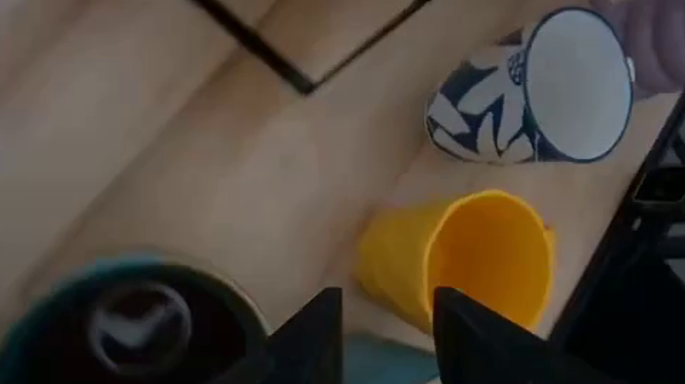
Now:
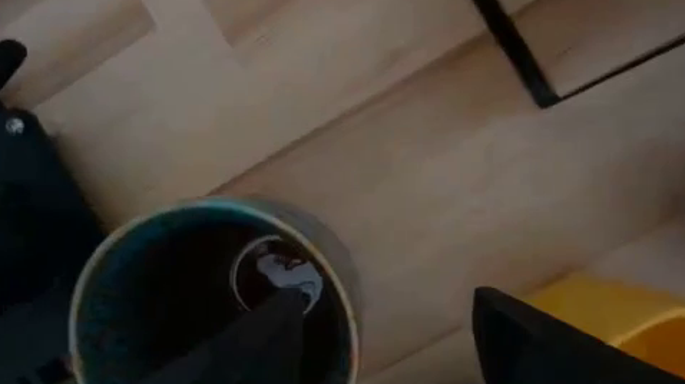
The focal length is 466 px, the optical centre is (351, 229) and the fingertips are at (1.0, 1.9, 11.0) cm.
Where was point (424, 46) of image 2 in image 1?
[190, 72]
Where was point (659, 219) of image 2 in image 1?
[416, 150]
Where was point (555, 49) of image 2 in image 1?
[300, 47]
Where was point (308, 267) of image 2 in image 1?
[162, 304]
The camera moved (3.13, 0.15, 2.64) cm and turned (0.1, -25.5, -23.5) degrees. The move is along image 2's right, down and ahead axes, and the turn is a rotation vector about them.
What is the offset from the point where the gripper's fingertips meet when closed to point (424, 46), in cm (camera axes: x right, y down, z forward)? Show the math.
Match in image 1: (190, 72)
Lens distortion: small
With the camera's turn undone = (190, 72) rotated by (-0.1, 25.5, 23.5) degrees = (472, 68)
Disparity in x = 472 - 424 = 48 px
Pixels from centre = 472 - 351 = 121 px
Depth = (focal length * move right - pixels from centre * move ahead) / disparity = (466 * 3.13 - 121 * 2.64) / 48 = (1458.58 - 319.44) / 48 = 1139.14 / 48 = 23.7 cm
Right of the camera = (x - centre x) * depth / focal length = (424 - 351) * 23.7 / 466 = 3.7 cm
Down from the camera = (y - centre y) * depth / focal length = (46 - 229) * 23.7 / 466 = -9.3 cm
Offset = (right, down, depth) - fingertips = (3.7, -9.3, 23.7) - (1.0, 1.9, 11.0) = (2.7, -11.2, 12.7) cm
Would closing now pinch that exact spot? no
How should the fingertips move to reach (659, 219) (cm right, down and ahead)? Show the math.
Match in image 1: (416, 150)
Lens distortion: small, but the parallax is too slight for a reliable depth
Estimated depth: about 25.3 cm
Right of the camera: about 17.0 cm
Down from the camera: about -0.5 cm
Offset = (right, down, depth) - fingertips = (17.0, -0.5, 25.3) - (1.0, 1.9, 11.0) = (16.0, -2.4, 14.3) cm
Would closing now pinch that exact spot? no
